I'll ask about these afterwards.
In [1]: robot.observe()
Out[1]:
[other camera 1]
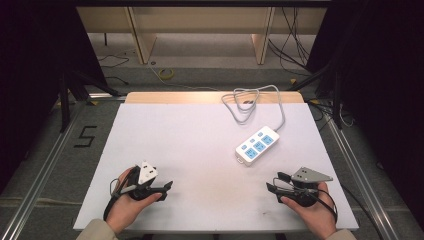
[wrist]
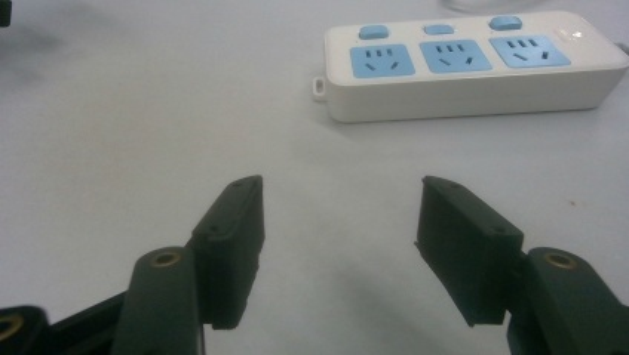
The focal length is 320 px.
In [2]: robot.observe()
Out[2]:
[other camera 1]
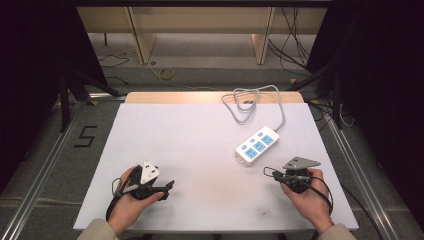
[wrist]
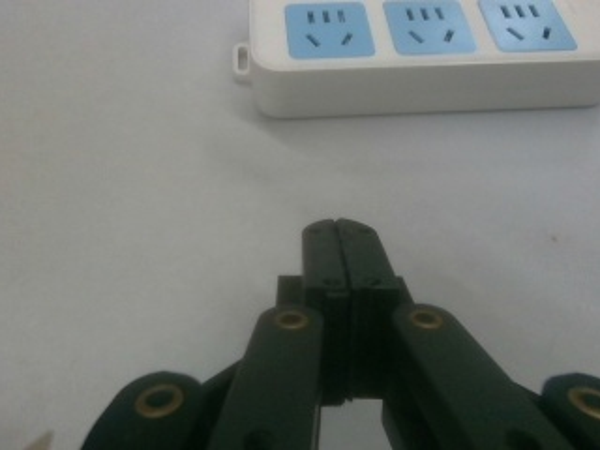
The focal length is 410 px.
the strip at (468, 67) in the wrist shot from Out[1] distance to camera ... 18 centimetres
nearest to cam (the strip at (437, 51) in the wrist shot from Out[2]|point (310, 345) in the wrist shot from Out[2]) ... point (310, 345) in the wrist shot from Out[2]
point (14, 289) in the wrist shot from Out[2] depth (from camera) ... 14 centimetres
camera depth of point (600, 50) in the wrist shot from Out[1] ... 18 centimetres
